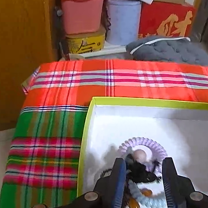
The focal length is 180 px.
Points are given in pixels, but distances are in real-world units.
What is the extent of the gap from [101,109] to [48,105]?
0.08 meters

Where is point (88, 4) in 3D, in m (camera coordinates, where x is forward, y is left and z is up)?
(0.700, 0.093, 0.444)

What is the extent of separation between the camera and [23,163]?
19.1cm

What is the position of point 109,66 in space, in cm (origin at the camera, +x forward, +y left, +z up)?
(31.8, -0.8, 6.9)

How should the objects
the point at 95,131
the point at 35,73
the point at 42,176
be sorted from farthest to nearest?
the point at 35,73, the point at 95,131, the point at 42,176

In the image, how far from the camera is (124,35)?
0.91m

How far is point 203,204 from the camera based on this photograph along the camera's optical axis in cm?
6.0

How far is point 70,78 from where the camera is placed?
0.975 feet

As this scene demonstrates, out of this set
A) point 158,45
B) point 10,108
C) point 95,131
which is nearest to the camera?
point 95,131

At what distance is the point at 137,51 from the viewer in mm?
843

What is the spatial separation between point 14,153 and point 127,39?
2.866 feet

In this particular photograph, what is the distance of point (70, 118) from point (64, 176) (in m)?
0.08

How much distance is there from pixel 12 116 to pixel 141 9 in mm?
863

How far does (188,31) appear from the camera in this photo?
3.458 ft

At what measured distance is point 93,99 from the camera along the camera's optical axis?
0.712 feet

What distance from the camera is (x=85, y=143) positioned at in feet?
0.59

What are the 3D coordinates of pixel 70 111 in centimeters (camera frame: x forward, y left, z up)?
(24.5, 4.7, -1.0)

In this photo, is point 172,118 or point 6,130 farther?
point 6,130

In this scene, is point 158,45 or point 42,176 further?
point 158,45

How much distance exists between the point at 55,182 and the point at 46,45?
0.52 metres

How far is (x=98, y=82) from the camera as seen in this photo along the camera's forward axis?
0.943 ft

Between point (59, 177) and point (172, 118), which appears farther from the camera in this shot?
point (172, 118)

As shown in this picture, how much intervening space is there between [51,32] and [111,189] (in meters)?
0.61
